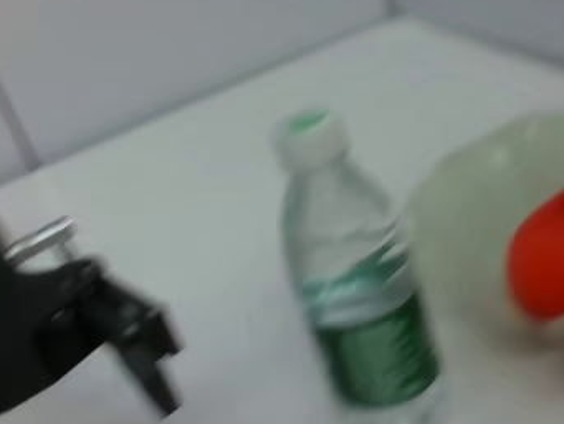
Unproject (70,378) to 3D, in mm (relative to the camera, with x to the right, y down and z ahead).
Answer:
(-132, 104, 635)

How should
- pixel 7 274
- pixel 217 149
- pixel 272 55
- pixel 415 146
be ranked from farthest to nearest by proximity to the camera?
1. pixel 272 55
2. pixel 217 149
3. pixel 415 146
4. pixel 7 274

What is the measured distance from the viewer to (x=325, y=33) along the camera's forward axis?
3.352 feet

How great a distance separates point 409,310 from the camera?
468mm

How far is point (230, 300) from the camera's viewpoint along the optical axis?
661 mm

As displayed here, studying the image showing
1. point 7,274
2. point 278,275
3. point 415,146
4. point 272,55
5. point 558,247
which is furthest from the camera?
point 272,55

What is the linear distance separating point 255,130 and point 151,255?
0.196 metres

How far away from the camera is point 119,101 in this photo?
0.968m

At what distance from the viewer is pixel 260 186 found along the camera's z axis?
2.600 ft

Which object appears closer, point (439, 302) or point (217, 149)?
point (439, 302)

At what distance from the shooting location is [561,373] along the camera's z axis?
514 millimetres

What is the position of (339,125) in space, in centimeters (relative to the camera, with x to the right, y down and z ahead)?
(2.5, -3.8, 43.6)

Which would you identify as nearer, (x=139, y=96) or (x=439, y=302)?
(x=439, y=302)

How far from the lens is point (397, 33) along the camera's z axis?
100.0 centimetres

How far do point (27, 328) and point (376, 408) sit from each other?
0.561 feet

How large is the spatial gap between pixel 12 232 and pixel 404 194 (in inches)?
13.19

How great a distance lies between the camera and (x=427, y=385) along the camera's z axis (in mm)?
488

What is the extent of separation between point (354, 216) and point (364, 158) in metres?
0.347

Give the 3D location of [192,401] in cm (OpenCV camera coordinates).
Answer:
(-5.1, 10.9, 57.9)

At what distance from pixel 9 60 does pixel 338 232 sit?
562 mm

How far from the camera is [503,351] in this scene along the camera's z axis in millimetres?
541

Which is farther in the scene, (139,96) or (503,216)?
(139,96)

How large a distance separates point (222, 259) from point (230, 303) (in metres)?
0.061
